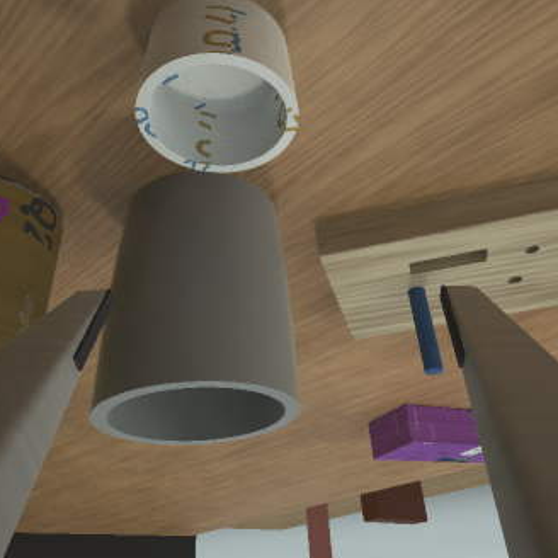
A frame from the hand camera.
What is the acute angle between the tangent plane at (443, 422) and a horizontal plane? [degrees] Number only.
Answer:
90
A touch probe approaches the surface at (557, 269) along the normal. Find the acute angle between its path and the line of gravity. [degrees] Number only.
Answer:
0
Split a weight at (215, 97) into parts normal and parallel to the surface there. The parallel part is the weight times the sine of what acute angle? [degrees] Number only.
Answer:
0
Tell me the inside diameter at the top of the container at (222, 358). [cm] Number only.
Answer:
5.7
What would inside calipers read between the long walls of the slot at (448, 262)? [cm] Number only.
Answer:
1.1
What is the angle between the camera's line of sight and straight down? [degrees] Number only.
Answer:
60
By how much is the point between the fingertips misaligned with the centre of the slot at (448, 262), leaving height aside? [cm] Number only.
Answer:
12.0
